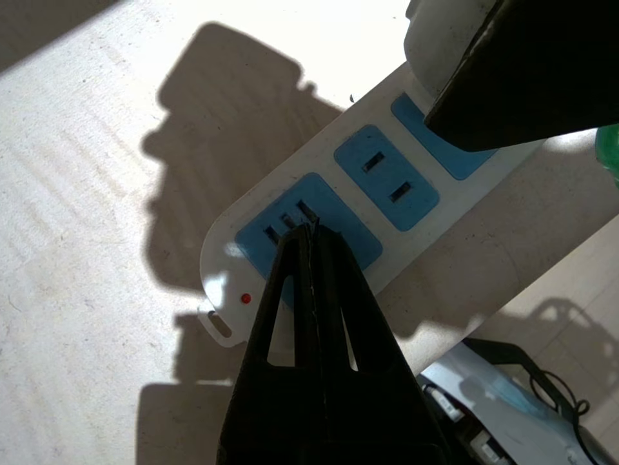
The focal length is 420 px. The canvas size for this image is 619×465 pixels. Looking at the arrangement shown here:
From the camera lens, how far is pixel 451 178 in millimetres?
155

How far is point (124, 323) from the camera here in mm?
165

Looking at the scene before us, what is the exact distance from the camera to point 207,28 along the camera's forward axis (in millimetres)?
181

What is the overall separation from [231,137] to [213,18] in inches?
2.11

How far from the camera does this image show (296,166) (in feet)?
0.491

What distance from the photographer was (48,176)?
16.8cm

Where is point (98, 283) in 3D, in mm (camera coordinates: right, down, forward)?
(-85, 20, 165)

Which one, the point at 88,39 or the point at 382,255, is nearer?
the point at 382,255

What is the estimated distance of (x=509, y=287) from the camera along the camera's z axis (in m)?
0.167

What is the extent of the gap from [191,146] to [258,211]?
50 millimetres

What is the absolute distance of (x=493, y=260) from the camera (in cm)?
16.7

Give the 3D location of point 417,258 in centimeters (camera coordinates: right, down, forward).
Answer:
(4.0, 1.0, 16.4)

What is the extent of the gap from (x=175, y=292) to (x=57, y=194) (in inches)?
2.49

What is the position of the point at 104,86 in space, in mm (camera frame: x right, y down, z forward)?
(-87, -62, 174)

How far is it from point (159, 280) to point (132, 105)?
0.245 feet

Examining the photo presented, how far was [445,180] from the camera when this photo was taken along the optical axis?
15.5cm

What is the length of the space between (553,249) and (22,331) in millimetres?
211

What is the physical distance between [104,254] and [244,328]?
71 millimetres

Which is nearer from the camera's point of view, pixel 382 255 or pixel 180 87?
pixel 382 255

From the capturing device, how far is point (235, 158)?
175mm
